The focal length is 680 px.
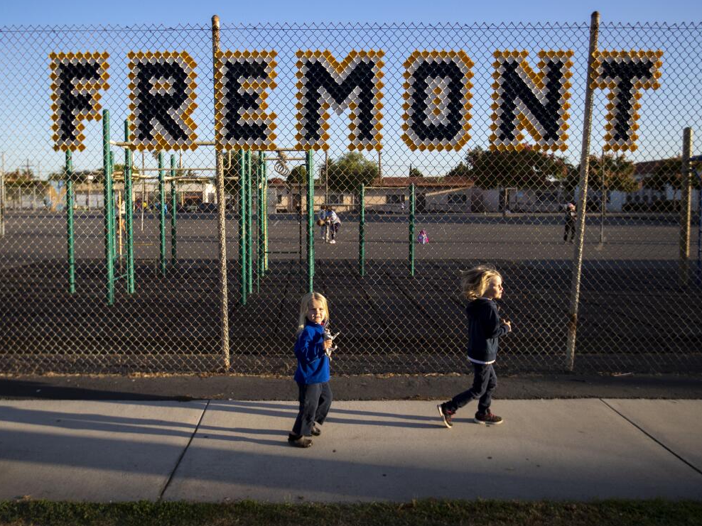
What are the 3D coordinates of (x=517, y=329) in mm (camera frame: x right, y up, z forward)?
(2099, -833, 8600)

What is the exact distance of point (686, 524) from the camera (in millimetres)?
3443

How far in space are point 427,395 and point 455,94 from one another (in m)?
2.56

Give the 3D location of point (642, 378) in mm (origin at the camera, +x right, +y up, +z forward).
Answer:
(2627, -1043, 6160)

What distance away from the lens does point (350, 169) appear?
9.94 m

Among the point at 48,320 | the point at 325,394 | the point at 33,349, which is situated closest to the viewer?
the point at 325,394

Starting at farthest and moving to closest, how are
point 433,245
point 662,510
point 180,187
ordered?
point 433,245 → point 180,187 → point 662,510

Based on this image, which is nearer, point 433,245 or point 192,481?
point 192,481

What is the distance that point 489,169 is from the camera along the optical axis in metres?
7.62

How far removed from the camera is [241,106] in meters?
5.82

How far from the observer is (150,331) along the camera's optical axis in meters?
8.25

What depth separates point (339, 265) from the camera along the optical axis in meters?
16.7

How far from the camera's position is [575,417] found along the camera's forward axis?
5078mm

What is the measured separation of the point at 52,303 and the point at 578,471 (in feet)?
28.2

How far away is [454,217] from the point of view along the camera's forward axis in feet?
148

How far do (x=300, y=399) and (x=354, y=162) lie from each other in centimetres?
525

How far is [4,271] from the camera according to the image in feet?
47.5

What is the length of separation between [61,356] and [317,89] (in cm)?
367

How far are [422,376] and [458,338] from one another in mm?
1927

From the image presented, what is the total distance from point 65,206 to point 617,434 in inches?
399

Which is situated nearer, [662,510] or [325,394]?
[662,510]

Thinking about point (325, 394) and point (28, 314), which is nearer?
point (325, 394)

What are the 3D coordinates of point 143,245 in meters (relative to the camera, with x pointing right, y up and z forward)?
(-6.86, 0.56, 22.38)
